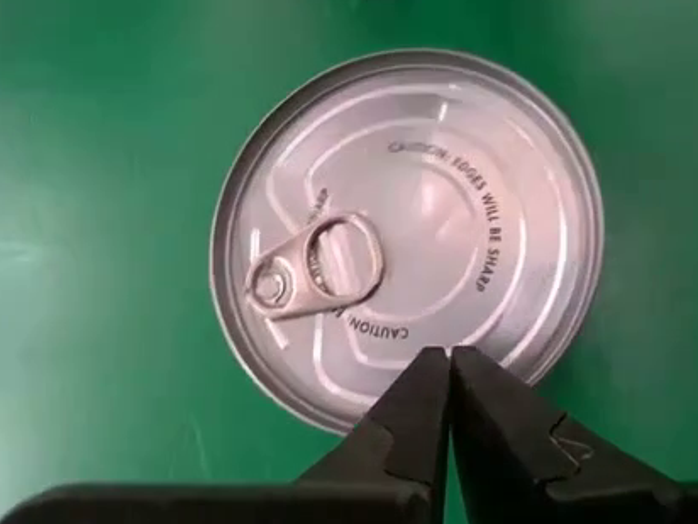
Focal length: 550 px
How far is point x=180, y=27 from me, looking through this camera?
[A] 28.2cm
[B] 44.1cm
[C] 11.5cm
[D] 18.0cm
D
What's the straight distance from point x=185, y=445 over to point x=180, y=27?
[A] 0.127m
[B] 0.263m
A
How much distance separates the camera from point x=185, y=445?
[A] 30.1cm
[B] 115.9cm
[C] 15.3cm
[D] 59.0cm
C
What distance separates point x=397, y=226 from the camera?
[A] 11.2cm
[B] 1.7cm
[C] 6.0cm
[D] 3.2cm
A
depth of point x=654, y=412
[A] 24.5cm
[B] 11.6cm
B
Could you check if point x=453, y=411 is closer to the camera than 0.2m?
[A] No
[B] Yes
B
